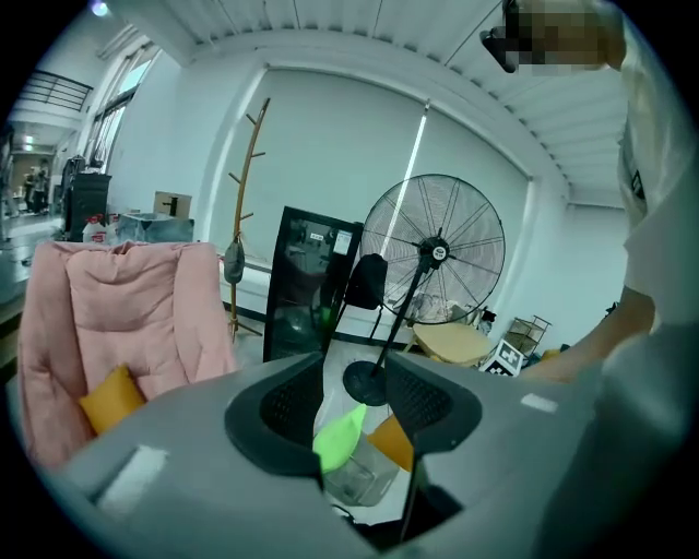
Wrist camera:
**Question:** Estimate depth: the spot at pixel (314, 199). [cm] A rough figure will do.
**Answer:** 137 cm.

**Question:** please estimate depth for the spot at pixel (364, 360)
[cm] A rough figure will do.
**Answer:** 137 cm.

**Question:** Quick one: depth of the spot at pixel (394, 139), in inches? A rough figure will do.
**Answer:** 50 in.

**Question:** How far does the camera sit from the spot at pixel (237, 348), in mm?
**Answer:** 1032 mm.

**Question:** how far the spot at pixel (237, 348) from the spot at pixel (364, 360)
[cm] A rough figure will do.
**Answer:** 104 cm.

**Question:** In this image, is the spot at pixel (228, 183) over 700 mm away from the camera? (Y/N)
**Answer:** Y.

